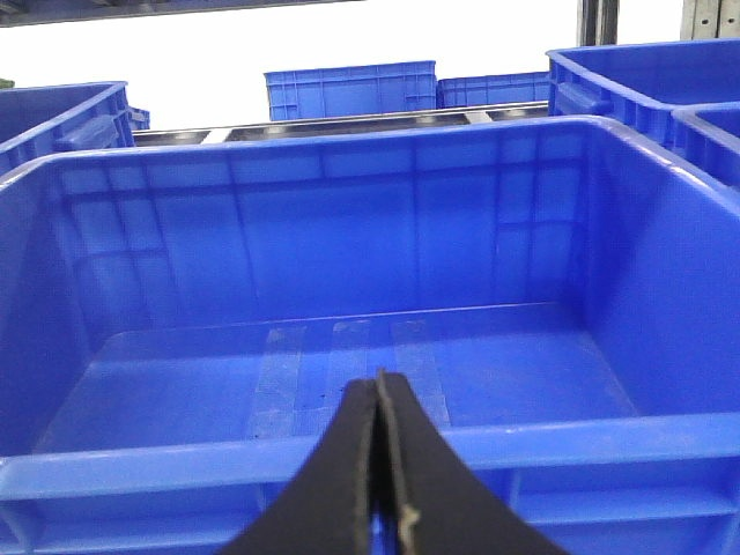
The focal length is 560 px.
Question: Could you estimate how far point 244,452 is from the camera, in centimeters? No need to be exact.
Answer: 16cm.

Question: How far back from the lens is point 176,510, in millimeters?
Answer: 184mm.

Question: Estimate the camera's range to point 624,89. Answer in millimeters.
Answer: 486mm.

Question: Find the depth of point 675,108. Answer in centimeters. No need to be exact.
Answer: 41cm.

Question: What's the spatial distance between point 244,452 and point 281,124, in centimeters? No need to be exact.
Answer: 89cm.

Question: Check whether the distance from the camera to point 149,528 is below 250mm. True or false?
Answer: True.

